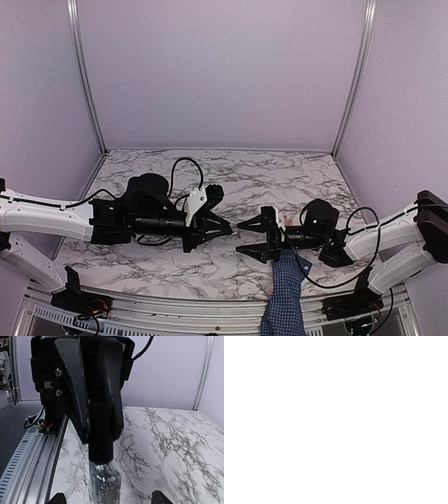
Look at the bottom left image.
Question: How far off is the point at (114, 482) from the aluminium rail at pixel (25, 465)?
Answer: 32.9 cm

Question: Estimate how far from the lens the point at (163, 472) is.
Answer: 34.4 cm

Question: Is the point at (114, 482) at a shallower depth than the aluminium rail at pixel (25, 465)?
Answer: yep

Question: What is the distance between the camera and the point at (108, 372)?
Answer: 9.7 cm

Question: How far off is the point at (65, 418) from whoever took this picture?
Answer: 53.9 cm

